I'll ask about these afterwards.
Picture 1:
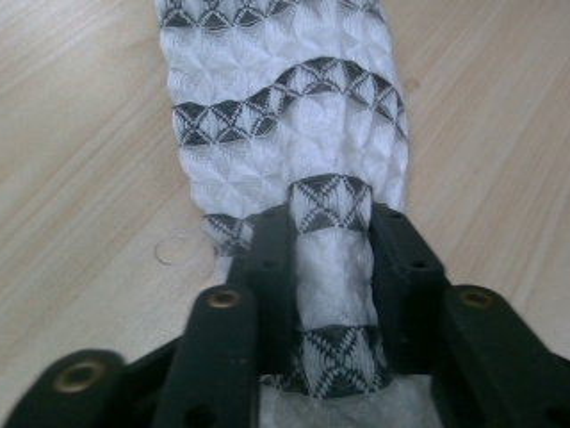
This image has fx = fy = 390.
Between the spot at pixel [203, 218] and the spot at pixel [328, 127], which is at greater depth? the spot at pixel [203, 218]
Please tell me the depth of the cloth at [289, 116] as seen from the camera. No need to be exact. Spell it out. four inches
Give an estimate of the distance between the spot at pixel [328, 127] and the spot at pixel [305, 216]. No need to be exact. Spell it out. one inch
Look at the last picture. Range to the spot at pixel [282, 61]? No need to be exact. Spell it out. four inches
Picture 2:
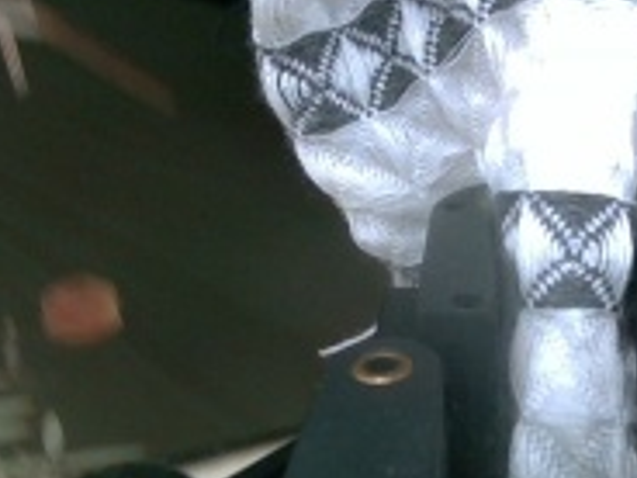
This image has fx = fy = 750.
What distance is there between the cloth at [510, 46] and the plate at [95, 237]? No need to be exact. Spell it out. four inches
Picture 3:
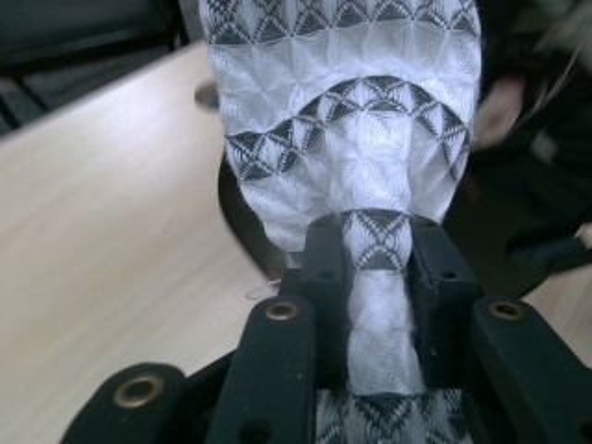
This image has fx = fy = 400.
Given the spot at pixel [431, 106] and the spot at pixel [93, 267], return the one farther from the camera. the spot at pixel [93, 267]
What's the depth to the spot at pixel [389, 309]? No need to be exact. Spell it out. three inches
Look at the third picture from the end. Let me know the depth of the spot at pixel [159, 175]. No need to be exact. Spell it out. five inches
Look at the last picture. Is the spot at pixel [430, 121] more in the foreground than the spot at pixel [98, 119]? yes
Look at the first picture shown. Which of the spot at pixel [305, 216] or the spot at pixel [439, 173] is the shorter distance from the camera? the spot at pixel [305, 216]
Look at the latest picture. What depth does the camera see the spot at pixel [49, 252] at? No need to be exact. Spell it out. thirteen inches
